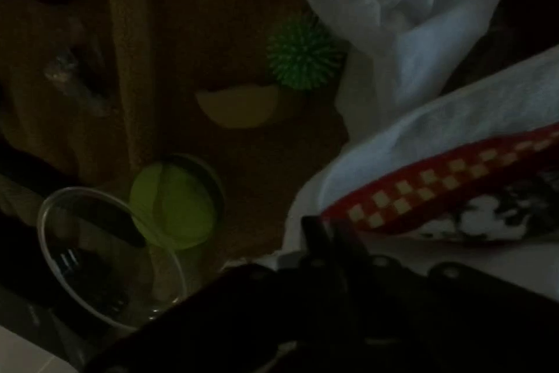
1. Let me know the depth of the yellow-green ball.
25.7cm
2. Tell me if the yellow-green ball is wider than 2cm. True or false?
True
